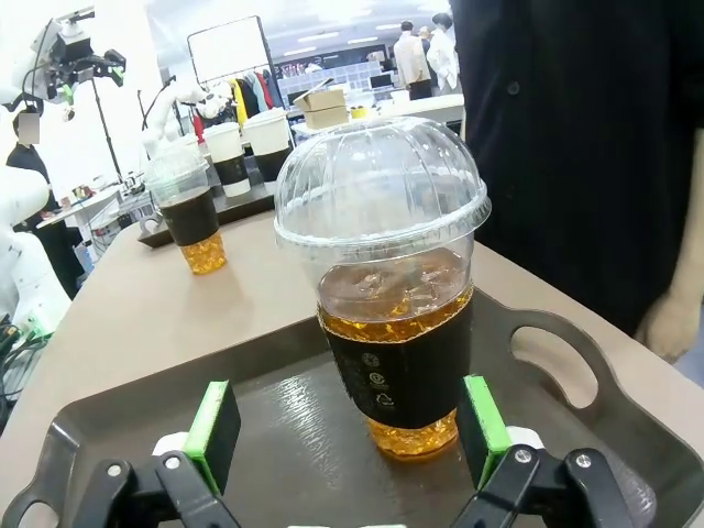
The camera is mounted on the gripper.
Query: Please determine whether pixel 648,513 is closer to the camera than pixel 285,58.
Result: yes
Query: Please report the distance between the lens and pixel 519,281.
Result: ~0.368 m
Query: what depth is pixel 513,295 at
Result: ~0.349 m
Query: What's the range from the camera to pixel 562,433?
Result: ~0.205 m
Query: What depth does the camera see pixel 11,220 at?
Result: ~0.658 m
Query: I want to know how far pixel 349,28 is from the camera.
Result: ~4.783 m
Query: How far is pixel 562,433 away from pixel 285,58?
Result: ~5.506 m
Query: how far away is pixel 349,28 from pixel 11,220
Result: ~5.330 m
